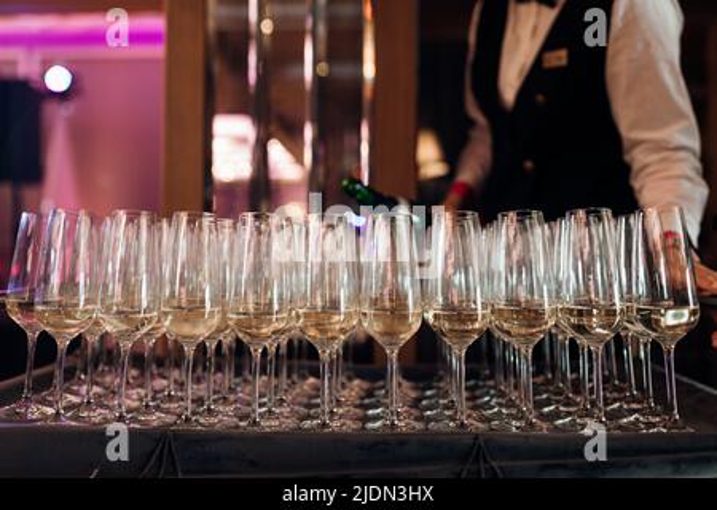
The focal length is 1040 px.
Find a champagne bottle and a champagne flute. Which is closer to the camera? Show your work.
Champagne bottle: pixel (380, 200), depth ≈ 151.0 cm
Champagne flute: pixel (665, 290), depth ≈ 101.8 cm
Compare the depths: 101.8 < 151.0
Answer: champagne flute
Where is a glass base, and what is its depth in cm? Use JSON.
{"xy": [459, 426], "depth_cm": 96.6}
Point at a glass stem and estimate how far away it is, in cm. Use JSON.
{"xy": [59, 378], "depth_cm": 102.9}
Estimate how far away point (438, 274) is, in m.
1.02
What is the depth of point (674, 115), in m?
1.45
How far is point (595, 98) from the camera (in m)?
1.59
